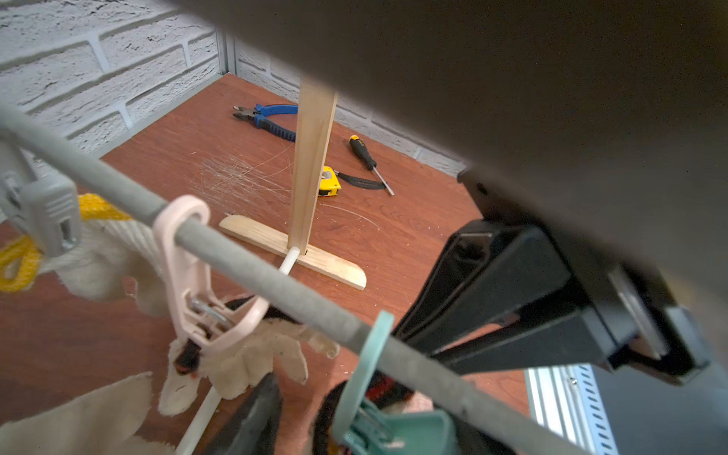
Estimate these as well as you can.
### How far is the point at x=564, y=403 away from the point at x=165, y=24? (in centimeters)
86.6

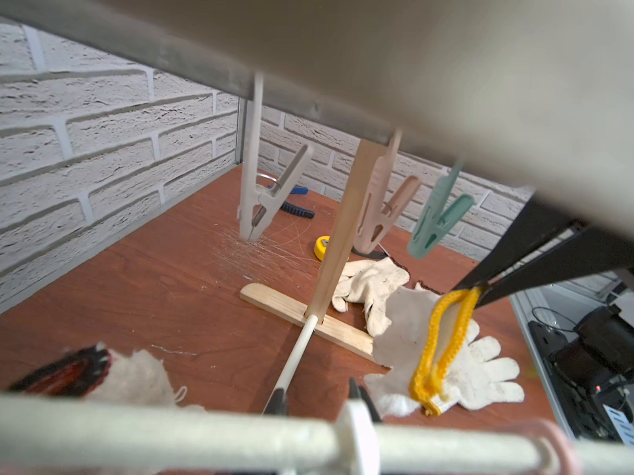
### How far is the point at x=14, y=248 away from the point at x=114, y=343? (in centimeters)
16.1

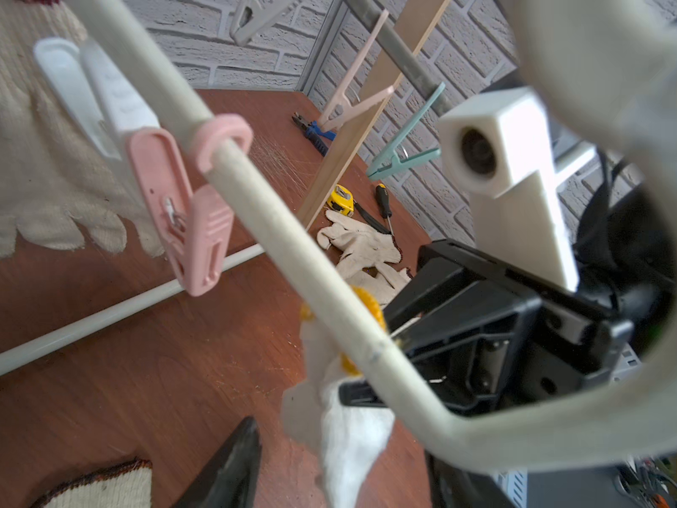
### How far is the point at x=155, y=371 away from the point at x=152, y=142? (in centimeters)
23.6

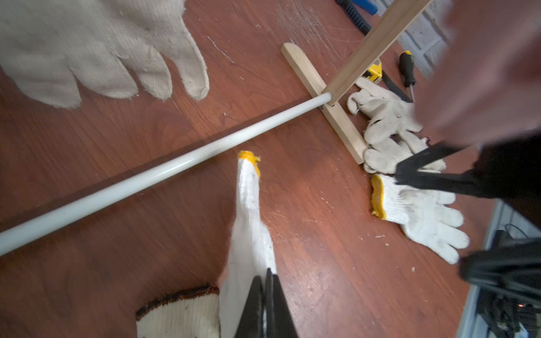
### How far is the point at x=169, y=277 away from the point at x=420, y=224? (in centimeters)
35.9

